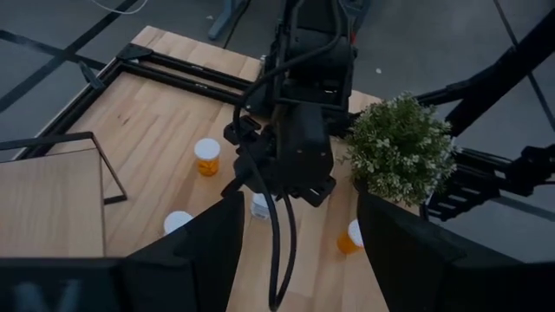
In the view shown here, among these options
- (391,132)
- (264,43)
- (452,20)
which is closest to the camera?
(391,132)

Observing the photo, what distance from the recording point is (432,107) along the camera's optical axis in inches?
17.76

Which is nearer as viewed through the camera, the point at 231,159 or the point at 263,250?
the point at 263,250

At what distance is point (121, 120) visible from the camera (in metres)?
0.571

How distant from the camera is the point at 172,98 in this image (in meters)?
0.630

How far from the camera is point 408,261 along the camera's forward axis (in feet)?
0.240

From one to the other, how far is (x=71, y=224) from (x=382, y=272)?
1.137ft

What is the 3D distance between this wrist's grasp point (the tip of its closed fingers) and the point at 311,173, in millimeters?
178

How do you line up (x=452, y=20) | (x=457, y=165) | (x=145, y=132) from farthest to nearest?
1. (x=452, y=20)
2. (x=457, y=165)
3. (x=145, y=132)

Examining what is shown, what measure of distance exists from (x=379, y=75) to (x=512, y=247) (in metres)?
1.450

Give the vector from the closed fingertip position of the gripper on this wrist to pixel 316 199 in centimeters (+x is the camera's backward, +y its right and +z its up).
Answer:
(-27.0, 4.1, -3.7)

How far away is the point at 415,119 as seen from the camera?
44.9cm

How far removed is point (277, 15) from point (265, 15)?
10.4cm

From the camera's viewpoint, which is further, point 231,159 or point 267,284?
point 231,159

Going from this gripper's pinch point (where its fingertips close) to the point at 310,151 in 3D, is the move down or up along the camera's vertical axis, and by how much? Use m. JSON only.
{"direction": "up", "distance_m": 0.026}

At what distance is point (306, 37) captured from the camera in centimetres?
27.2

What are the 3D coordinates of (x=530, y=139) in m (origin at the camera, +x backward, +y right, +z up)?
(-2.185, 1.977, 0.153)

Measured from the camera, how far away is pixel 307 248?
0.498 m

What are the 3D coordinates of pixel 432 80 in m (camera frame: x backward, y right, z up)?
(-2.353, 1.292, 0.662)

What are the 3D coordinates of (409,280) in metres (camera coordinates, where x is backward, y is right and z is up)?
(-0.073, 0.034, -0.032)

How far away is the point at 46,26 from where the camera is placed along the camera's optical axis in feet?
6.217

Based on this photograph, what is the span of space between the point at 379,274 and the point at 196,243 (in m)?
0.059

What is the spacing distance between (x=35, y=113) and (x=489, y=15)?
456.5cm

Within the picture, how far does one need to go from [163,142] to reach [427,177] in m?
0.483

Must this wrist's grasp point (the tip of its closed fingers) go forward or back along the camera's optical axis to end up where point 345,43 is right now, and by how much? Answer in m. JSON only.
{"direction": "forward", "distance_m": 0.167}

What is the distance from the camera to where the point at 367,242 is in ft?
0.318

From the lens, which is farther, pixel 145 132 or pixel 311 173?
pixel 145 132
